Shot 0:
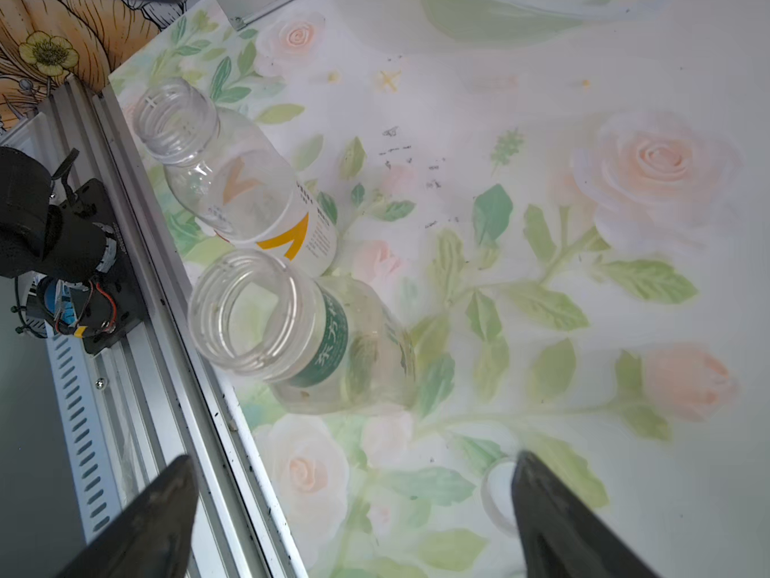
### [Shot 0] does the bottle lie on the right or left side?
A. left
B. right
A

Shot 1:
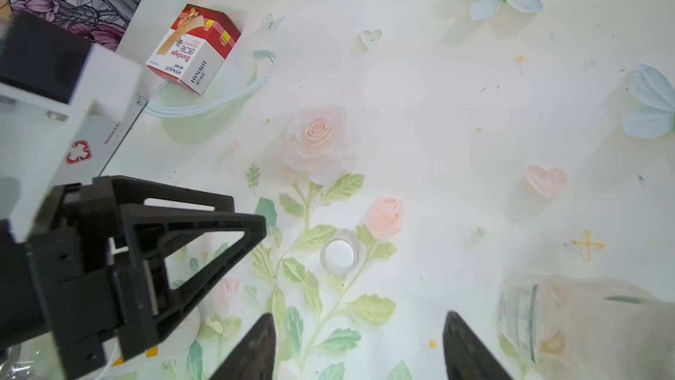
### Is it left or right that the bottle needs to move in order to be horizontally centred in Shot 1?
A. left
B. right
A

